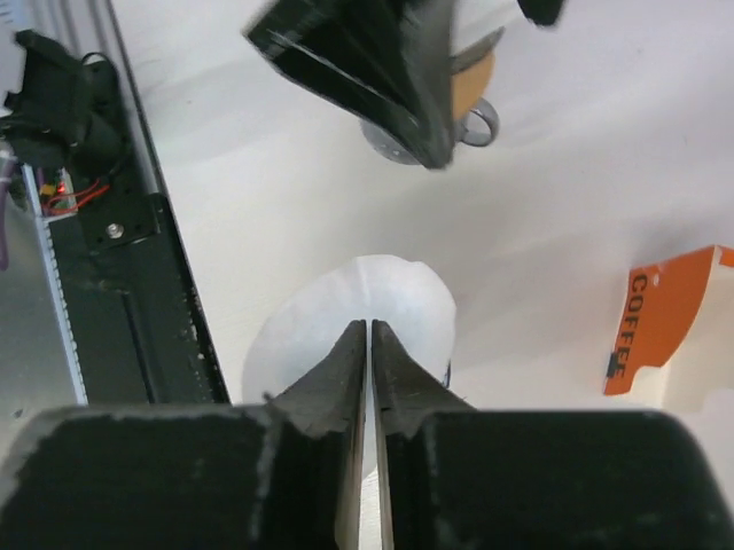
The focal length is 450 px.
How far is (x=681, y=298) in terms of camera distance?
0.343 m

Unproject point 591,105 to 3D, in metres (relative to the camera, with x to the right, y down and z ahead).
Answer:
(0.228, -0.180, 0.464)

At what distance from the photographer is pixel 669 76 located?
0.467m

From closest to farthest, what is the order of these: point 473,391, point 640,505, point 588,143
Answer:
1. point 640,505
2. point 473,391
3. point 588,143

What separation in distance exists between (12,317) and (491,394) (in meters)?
0.481

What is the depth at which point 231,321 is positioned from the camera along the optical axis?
1.446 ft

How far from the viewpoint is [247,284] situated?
44.5cm

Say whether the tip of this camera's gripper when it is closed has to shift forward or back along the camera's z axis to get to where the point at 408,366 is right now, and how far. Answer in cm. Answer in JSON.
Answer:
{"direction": "back", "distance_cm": 5.0}

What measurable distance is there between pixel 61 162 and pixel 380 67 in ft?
1.151

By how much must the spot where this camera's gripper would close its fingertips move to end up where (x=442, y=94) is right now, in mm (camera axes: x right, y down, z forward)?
(23, -75, -7)

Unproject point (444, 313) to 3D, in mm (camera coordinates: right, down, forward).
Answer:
(35, 17, 219)

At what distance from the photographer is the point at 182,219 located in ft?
1.491

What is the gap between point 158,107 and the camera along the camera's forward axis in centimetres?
47.0

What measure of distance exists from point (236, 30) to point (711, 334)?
0.532 metres

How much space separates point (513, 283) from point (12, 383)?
1.651ft

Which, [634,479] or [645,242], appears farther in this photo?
[645,242]

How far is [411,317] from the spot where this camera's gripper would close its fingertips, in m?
0.088

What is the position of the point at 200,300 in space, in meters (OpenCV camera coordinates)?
(-0.172, 0.023, 0.447)

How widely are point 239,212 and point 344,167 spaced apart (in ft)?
0.382

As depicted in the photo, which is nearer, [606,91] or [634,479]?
[634,479]

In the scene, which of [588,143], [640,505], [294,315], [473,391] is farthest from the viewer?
[588,143]

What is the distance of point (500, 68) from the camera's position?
470 millimetres

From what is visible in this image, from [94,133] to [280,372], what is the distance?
12.65 inches

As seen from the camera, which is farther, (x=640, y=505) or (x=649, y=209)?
(x=649, y=209)

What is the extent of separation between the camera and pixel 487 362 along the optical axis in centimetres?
43.2

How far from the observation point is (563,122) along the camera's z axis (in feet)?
1.516

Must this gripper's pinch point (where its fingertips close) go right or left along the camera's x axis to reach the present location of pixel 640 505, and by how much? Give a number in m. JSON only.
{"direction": "right", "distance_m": 0.019}
